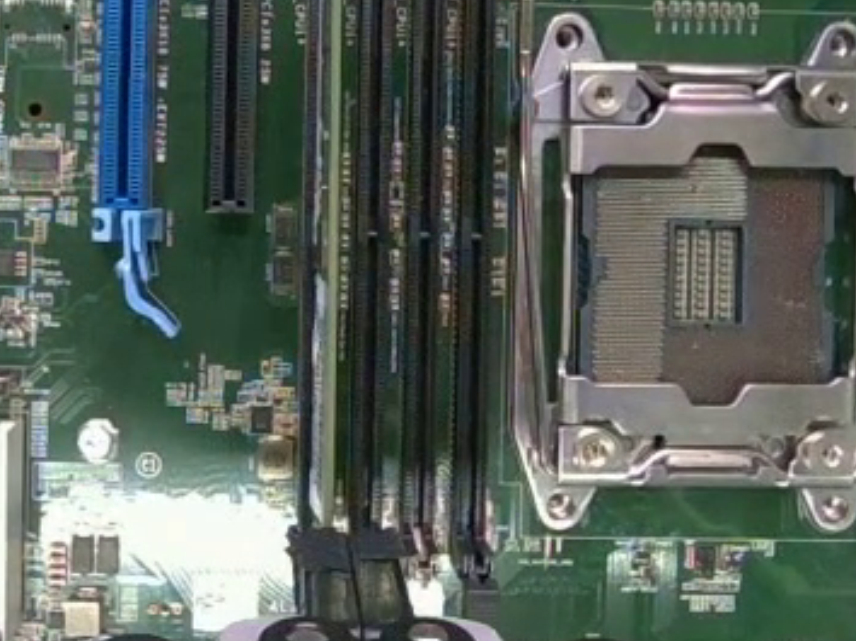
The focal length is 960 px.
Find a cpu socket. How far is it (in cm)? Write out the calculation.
Position in the image: (721, 272)
Edge pixels: (717, 484), (721, 65)
Size in the image = √((721 − 717)² + (484 − 65)²) = 419 px
Real size ≈ 8.3 cm
Distance from the camera = focal length × real size / size in the image = 960 × 8.3 / 419 = 19.0 cm
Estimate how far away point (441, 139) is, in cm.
19.1
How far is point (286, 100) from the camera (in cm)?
19.2
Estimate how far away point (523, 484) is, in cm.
19.2
